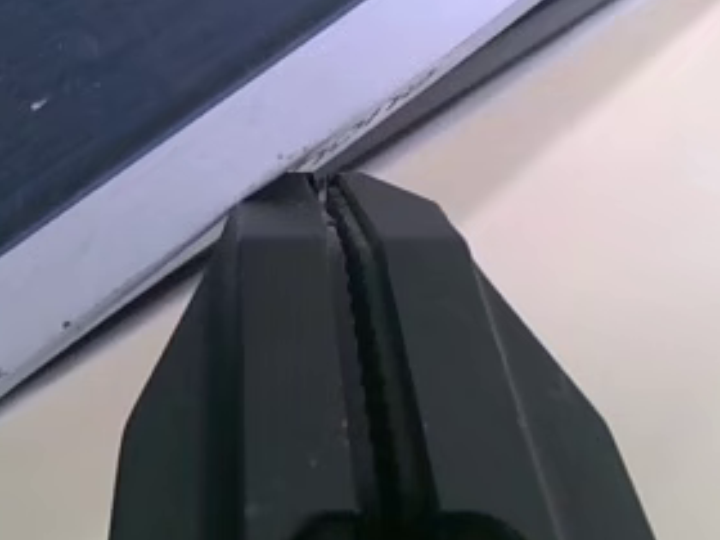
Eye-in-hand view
Guess how far point (433,281) is from the lens. (in centimeters) Number only.

7.7

what's the gap in depth from point (592,518) to point (425,16)
(in centimeters) Number only.

3.7

Could you check which is nearer to the camera, point (397,333) or point (217,158)?

point (397,333)

I'd like the distance from the camera to point (417,523). (in centimeters) Number only.

6.3

